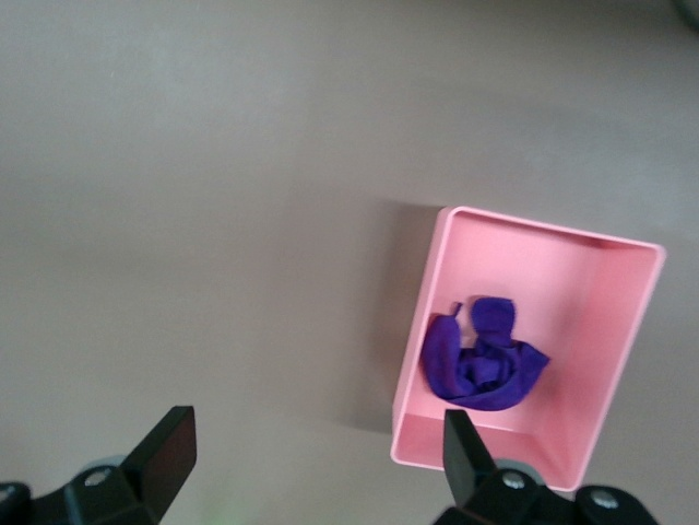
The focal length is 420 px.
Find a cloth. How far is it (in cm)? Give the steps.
Position in the image: (488, 376)
Opposite edges: (433, 389), (510, 338)
Span in the image = √((510 − 433)² + (389 − 338)²) = 92 px
True span ≈ 12.4 cm
Distance = focal length × true span ÷ span in the image = 420 × 12.4 ÷ 92 = 56.6 cm
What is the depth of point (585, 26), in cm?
50.0
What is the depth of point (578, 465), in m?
0.525
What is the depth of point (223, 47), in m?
0.510
